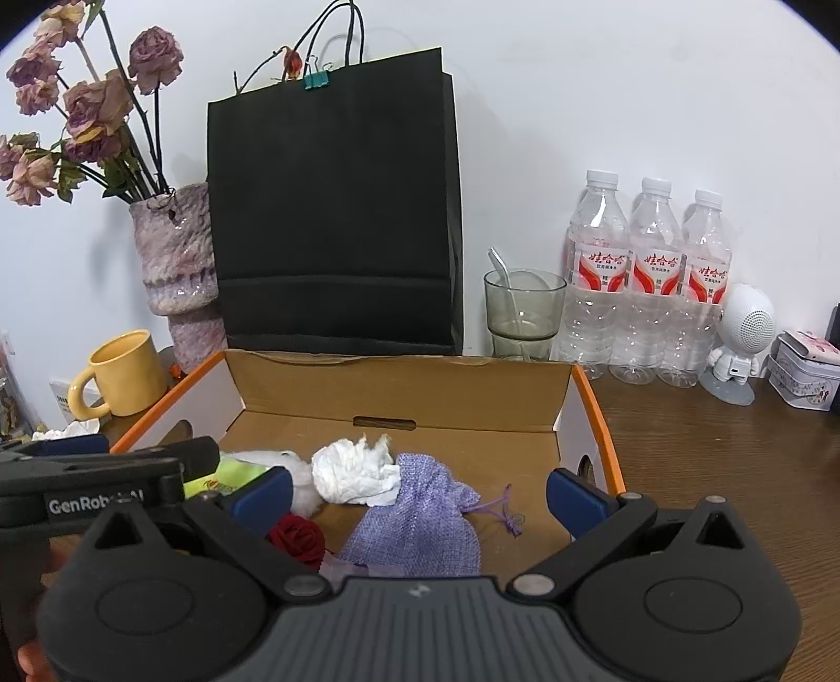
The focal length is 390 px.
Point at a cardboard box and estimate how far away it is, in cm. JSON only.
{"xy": [398, 388], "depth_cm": 33.7}
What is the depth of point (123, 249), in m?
0.522
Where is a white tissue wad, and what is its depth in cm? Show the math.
Location: (357, 469)
Endpoints: (312, 476), (400, 469)
Apparent span = sqrt((400 - 312)^2 + (476 - 469)^2) = 88 px
Actual span: about 5.9 cm
Depth = focal length * actual span / apparent span = 390 * 5.9 / 88 = 26.1 cm
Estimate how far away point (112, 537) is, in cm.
6.1
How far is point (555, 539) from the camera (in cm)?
23.8
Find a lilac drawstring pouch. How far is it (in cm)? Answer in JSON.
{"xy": [420, 530], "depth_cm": 22.6}
